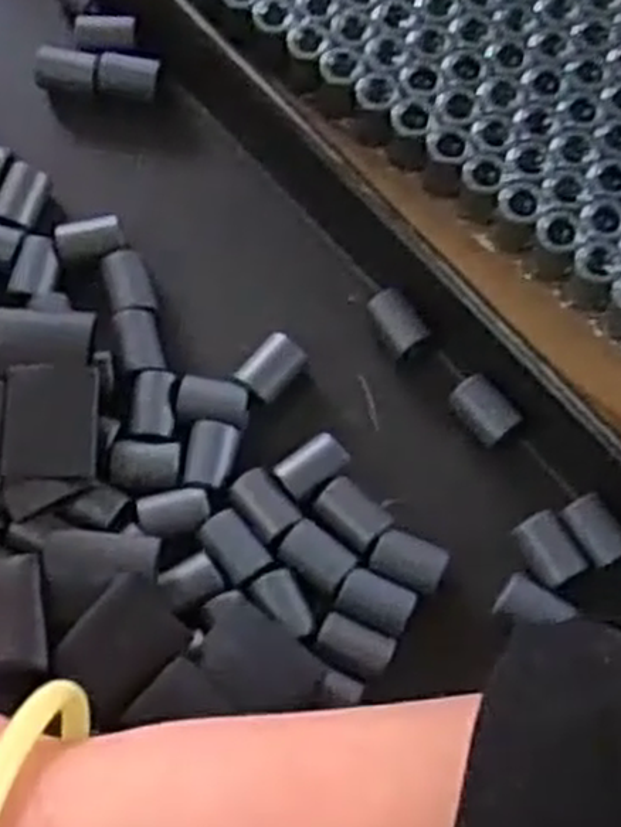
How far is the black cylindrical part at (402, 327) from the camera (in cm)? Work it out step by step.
Edges: (375, 293), (416, 349)
Actual size ≈ 2.1 cm
Size in pixels = √((416 - 375)² + (349 - 293)²) = 69 px
Focal length ≈ 1120 px
Distance = focal length × actual size / size in pixels = 1120 × 2.1 / 69 = 34.1 cm
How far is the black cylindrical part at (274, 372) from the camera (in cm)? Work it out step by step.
Edges: (295, 342), (249, 392)
Actual size ≈ 2.0 cm
Size in pixels = √((295 - 249)² + (392 - 342)²) = 68 px
Distance = focal length × actual size / size in pixels = 1120 × 2.0 / 68 = 32.9 cm
